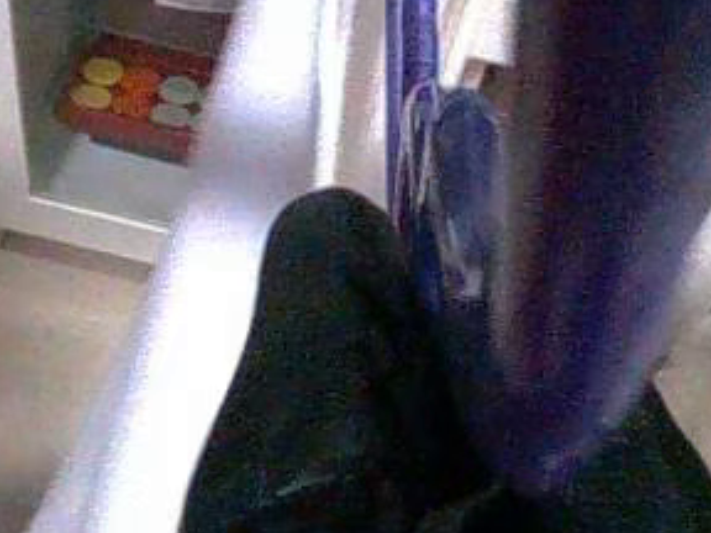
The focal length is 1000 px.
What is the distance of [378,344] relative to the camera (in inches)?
2.68

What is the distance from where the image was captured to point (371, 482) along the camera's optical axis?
0.061 meters

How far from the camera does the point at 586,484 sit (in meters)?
0.062

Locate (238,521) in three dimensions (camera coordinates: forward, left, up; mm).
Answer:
(60, 7, -15)

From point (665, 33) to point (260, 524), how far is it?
3.7cm

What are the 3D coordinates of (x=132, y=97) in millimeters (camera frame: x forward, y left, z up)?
(878, 198, 150)

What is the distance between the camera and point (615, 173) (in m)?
0.062

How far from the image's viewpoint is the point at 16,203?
91.1cm

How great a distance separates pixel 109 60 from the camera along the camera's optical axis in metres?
0.878

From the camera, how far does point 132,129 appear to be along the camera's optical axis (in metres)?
0.892

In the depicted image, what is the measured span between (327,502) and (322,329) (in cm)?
1.3

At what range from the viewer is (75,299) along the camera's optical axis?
37.51 inches
